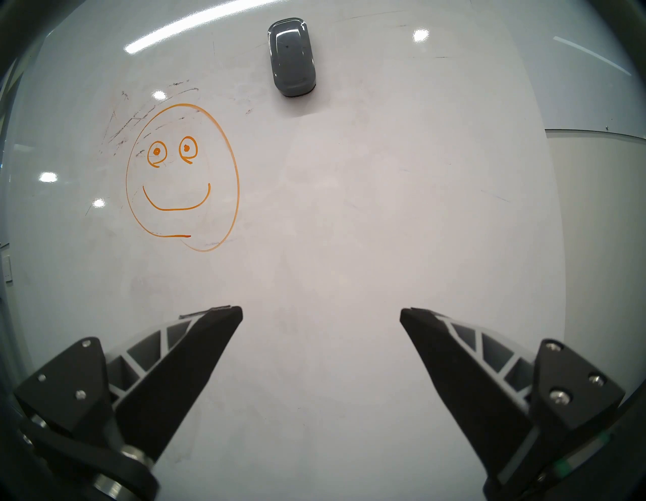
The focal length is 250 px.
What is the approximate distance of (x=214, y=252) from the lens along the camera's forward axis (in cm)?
36.2

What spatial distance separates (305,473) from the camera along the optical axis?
0.360m

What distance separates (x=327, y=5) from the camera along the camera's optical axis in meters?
0.328

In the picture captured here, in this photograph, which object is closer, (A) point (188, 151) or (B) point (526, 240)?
(B) point (526, 240)

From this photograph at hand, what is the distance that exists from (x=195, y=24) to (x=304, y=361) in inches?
23.41

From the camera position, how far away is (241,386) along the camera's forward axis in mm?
365

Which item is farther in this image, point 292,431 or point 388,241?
point 292,431

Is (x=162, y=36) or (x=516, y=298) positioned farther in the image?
(x=162, y=36)

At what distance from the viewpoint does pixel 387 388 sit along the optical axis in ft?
1.120

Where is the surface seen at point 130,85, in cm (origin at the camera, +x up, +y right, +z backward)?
(28.9, -34.3, -36.7)

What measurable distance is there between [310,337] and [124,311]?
0.329 m

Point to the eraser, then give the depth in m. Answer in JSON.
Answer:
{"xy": [292, 58], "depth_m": 0.313}

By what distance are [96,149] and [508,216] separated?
2.270ft

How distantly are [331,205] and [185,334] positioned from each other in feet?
0.940

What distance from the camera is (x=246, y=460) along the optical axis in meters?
0.370

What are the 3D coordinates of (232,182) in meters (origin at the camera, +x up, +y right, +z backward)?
(0.094, -0.129, -0.356)

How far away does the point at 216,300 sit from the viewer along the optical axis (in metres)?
0.365

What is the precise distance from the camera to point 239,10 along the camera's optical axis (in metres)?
0.343
